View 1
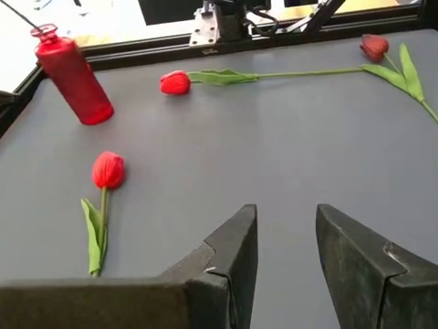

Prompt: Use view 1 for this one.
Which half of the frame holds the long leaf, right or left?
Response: right

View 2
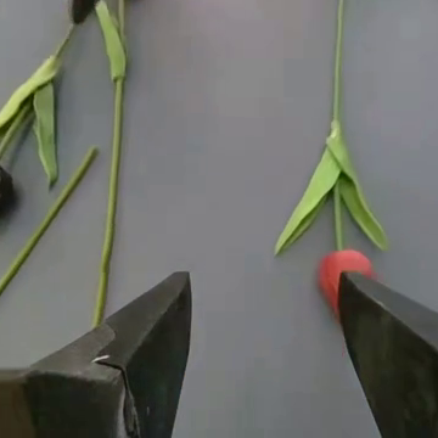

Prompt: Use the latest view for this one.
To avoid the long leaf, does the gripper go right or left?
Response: right

